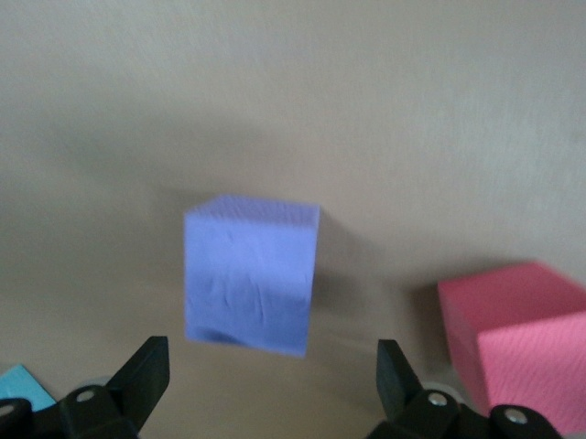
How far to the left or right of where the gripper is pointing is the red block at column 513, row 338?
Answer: Compared with the fingertips, the red block at column 513, row 338 sits off to the side by 107 millimetres right.
